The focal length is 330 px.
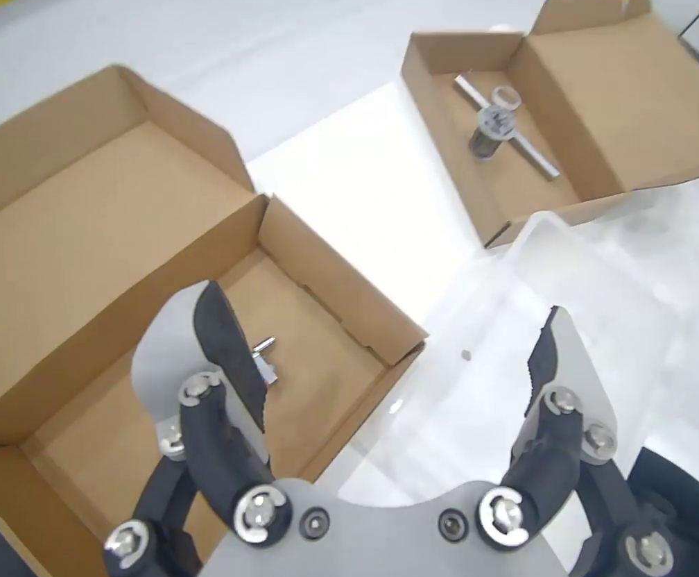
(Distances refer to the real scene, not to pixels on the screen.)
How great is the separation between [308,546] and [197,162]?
377 mm

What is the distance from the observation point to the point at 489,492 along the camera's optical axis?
5.9 centimetres

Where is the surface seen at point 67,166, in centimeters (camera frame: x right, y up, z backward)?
(-30.1, 13.0, -35.3)

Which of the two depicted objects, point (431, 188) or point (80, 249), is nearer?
point (80, 249)

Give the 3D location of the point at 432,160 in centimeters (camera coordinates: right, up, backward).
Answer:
(11.5, 17.9, -45.7)

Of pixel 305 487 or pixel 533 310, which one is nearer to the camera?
pixel 305 487

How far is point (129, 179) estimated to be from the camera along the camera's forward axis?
0.35 meters

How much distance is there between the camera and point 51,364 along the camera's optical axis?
0.851 feet

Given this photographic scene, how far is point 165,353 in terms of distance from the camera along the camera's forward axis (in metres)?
0.09

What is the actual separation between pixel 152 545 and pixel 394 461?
0.983ft

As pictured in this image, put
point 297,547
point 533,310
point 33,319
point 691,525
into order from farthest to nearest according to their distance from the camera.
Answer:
point 691,525, point 533,310, point 33,319, point 297,547

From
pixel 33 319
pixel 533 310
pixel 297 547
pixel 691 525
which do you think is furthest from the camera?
pixel 691 525

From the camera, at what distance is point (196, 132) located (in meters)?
0.33

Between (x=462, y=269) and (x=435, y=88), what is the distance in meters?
0.24

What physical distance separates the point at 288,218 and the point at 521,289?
0.30 meters

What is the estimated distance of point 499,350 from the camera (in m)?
0.38

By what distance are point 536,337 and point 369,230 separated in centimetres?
24.6

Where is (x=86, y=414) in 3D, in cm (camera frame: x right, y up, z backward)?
(-24.1, -11.5, -30.1)

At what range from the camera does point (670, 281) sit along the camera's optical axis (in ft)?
1.50

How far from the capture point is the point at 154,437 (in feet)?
1.00

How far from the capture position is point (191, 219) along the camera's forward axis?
319mm

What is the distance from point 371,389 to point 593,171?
1.429ft

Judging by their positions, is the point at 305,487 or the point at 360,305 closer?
the point at 305,487
